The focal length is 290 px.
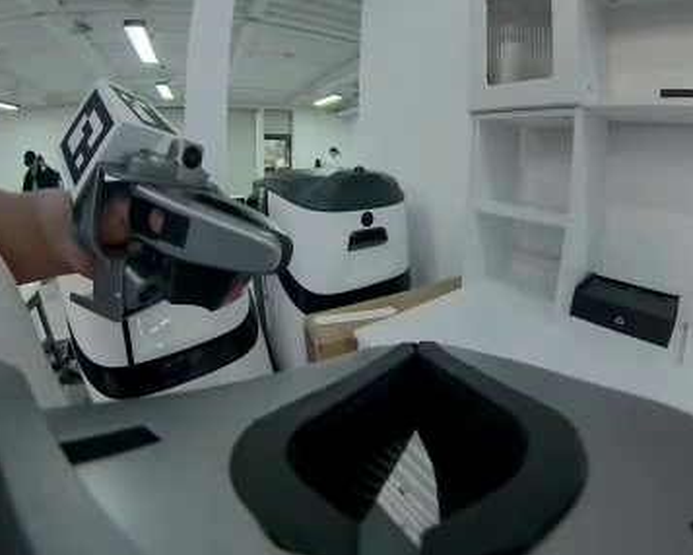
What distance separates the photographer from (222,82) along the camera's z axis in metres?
1.244

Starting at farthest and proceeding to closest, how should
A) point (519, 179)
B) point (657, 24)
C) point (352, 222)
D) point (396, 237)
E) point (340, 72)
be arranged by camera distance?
point (340, 72) → point (396, 237) → point (352, 222) → point (519, 179) → point (657, 24)

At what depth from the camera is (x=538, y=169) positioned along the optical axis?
698mm

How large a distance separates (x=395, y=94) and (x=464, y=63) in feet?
1.537

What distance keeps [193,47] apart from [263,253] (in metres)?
1.581

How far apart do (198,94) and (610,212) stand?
1.724m

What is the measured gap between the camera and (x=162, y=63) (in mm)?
2992

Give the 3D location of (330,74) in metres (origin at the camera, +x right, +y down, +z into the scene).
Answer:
(-0.318, -2.555, 3.253)

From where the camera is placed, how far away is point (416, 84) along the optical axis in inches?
42.62

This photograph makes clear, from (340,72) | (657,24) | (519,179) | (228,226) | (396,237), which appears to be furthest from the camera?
(340,72)

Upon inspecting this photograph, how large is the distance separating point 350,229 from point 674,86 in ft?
3.335

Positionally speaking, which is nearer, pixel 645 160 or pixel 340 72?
pixel 645 160

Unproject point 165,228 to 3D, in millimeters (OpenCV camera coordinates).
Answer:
(-107, -24, 167)

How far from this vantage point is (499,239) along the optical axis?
2.571 ft

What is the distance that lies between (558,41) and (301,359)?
1142mm

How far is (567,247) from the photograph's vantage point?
50.0 centimetres

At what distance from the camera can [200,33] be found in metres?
1.101

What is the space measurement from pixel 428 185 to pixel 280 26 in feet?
8.104

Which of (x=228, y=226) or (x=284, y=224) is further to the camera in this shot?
(x=284, y=224)

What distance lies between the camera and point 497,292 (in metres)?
0.754

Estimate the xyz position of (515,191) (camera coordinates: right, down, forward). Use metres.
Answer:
(0.504, -0.248, 0.757)

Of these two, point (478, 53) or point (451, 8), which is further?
point (451, 8)

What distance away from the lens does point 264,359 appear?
999mm
